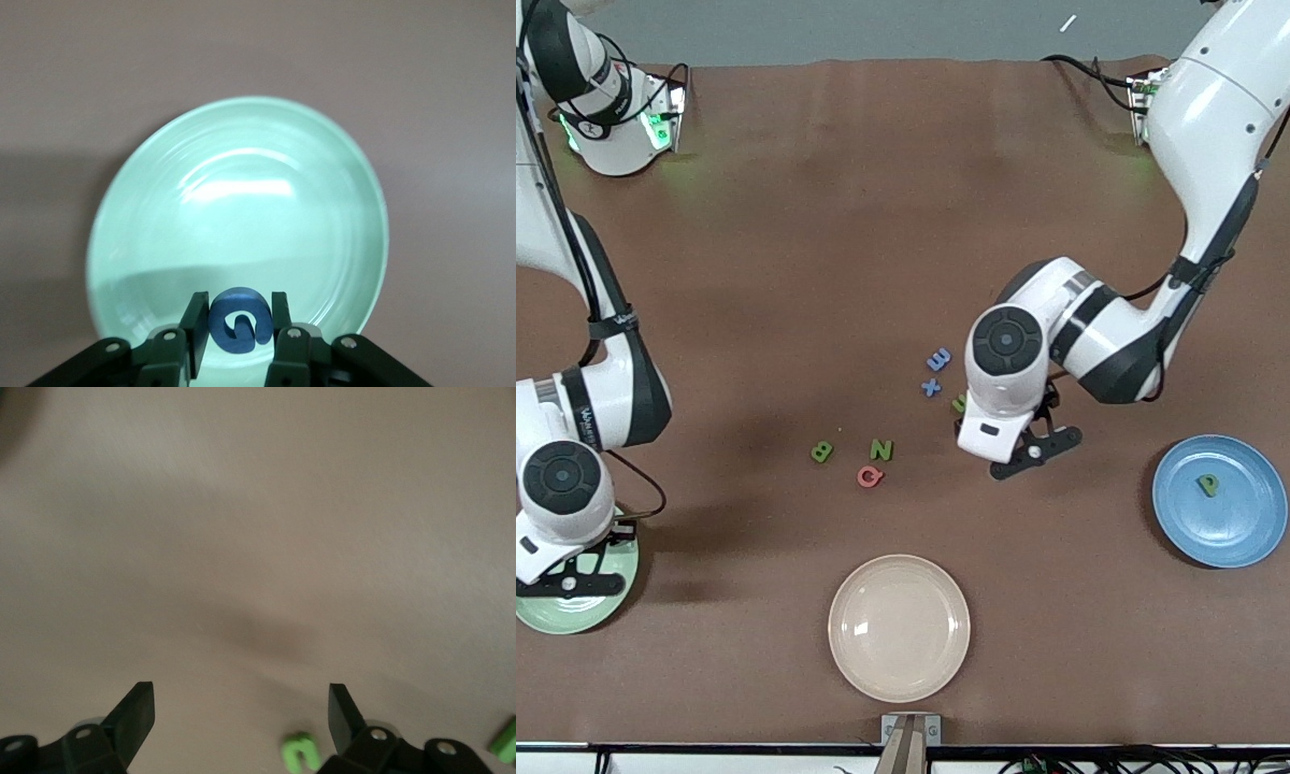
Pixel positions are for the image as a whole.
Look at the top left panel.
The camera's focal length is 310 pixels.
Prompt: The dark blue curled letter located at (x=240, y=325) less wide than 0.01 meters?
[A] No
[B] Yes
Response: A

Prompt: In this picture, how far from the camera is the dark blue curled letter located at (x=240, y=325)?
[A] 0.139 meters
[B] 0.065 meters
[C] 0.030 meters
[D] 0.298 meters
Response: A

